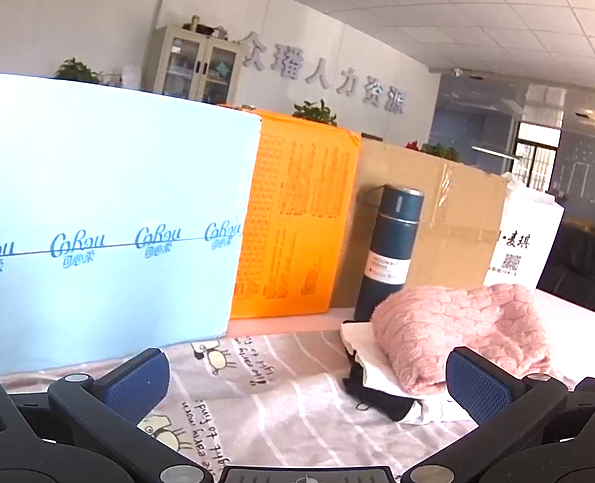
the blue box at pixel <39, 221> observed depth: 30.0 centimeters
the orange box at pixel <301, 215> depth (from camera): 59.8 centimeters
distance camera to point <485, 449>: 6.8 centimeters
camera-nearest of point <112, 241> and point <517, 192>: point <112, 241>
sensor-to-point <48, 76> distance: 308.3 centimeters
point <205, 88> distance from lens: 375.3 centimeters
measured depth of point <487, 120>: 600.1 centimeters
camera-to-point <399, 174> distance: 67.8 centimeters
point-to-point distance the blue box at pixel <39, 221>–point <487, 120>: 677.8 centimeters
